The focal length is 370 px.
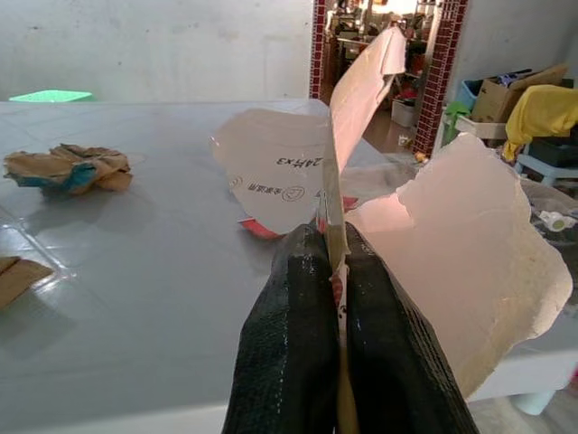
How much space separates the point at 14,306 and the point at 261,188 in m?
0.22

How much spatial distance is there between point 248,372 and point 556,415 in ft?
4.01

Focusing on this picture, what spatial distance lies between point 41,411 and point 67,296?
0.299 ft

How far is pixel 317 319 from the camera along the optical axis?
6.1cm

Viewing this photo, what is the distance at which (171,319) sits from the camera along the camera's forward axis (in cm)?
25.4

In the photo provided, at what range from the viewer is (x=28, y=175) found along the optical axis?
1.207 ft

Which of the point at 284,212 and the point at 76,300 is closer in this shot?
the point at 284,212

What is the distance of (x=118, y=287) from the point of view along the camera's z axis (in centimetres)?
28.0

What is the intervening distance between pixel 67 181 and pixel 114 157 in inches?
2.04

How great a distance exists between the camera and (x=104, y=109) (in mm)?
879

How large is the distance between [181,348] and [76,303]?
0.09m

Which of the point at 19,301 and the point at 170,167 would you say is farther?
the point at 170,167

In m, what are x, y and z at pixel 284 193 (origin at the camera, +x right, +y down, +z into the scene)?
(-0.002, -0.008, 0.141)

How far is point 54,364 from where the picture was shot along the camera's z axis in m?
0.22

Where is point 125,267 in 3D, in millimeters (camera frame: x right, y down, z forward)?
(-135, 44, 303)

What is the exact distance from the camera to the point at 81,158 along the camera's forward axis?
437 mm

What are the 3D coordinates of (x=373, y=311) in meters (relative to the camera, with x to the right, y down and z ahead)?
(0.014, 0.016, 0.062)

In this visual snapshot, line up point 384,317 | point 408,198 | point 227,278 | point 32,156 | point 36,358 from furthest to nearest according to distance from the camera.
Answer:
point 32,156 → point 227,278 → point 36,358 → point 408,198 → point 384,317

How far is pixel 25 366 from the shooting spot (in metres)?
0.22

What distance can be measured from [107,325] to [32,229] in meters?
0.17

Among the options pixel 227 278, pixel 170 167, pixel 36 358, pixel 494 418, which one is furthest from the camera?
pixel 494 418

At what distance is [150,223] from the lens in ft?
1.21

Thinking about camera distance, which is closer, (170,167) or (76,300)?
(76,300)
